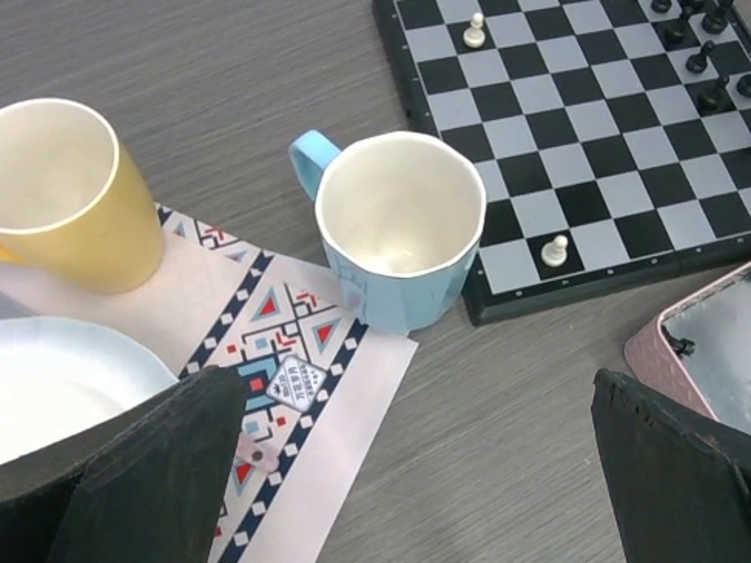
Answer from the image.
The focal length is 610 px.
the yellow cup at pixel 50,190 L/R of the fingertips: Left
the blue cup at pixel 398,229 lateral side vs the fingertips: Left
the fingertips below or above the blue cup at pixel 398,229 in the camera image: Below
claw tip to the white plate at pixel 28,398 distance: 29.4 cm
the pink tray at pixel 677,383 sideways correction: Right by 14.5 cm
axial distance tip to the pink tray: 10.4 cm
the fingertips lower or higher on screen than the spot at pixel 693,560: Higher
